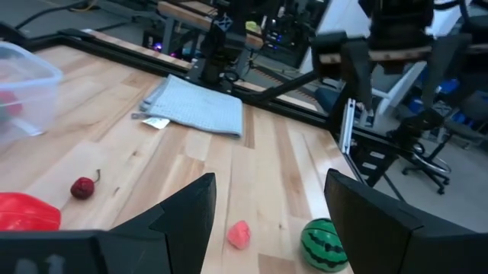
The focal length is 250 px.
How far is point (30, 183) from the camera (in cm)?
26.6
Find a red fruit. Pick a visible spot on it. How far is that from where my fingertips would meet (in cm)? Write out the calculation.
Where the fingertips would meet: pixel (269, 182), depth ~ 11.0 cm
Red fruit: pixel (81, 189), depth ~ 26.8 cm
Forward = object depth - fingertip depth = 26.8 - 11.0 = 15.8 cm
Right of the fingertips ~ -19.0 cm
Down from the fingertips ~ 3.6 cm
Distance = sqrt(forward**2 + right**2 + down**2) = sqrt(15.8**2 + (-19.0)**2 + 3.6**2) = 25.0 cm
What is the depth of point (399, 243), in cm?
6.1
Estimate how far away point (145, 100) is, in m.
0.483
